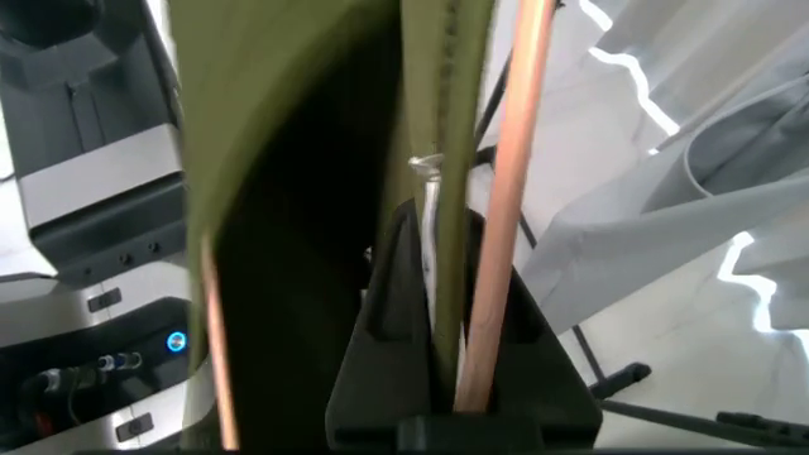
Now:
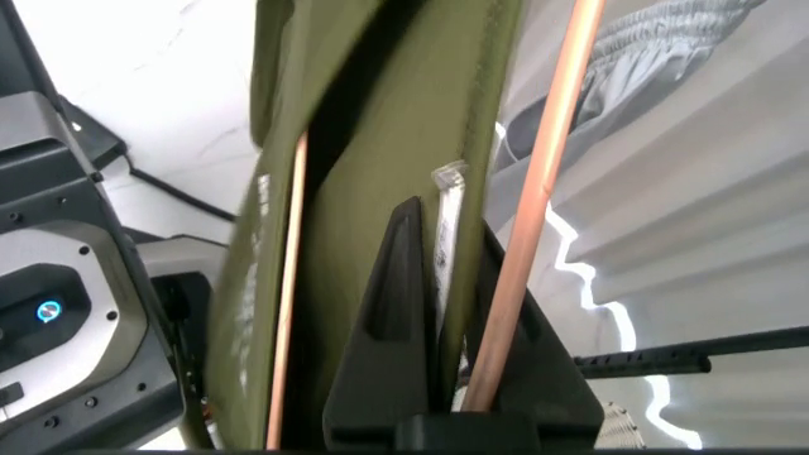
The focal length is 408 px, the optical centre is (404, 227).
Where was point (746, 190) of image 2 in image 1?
out of view
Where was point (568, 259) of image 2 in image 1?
[737, 270]
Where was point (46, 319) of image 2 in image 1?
[174, 349]
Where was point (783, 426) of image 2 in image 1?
out of view
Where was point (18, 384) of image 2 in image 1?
[149, 415]
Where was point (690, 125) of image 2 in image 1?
out of view
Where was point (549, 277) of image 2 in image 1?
[709, 289]
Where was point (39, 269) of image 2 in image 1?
[169, 302]
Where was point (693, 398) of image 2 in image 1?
out of view
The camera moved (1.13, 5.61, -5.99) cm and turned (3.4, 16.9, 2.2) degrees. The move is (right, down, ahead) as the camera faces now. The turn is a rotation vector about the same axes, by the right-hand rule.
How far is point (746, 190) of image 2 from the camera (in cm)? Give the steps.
Same point in image 1: out of view, so can't triangulate
Depth by eye ≈ 99.8 cm
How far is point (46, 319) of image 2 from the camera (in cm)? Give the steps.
Same point in image 1: (174, 349)
Lens distortion: too large to triangulate
Depth by eye ≈ 31.8 cm
